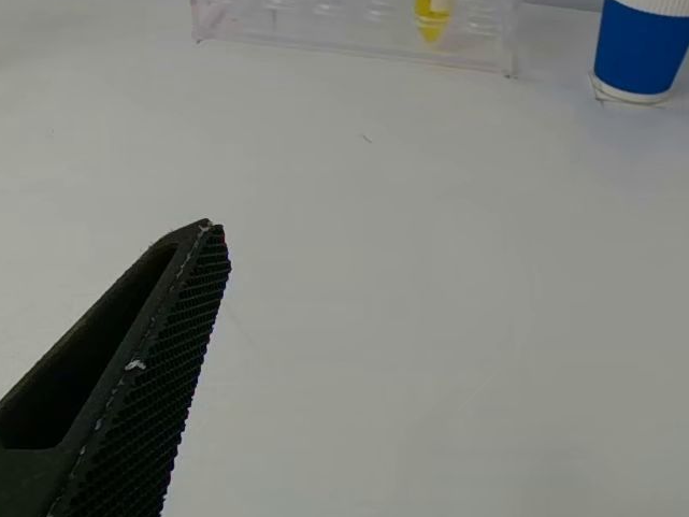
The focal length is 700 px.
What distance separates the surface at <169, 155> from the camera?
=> 40.4 centimetres
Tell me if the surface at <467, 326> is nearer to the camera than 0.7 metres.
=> Yes
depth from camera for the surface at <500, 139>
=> 43.9 centimetres
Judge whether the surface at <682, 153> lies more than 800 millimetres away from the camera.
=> No
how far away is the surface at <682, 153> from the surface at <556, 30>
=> 20.9 centimetres
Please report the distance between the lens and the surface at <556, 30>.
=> 59.5 centimetres
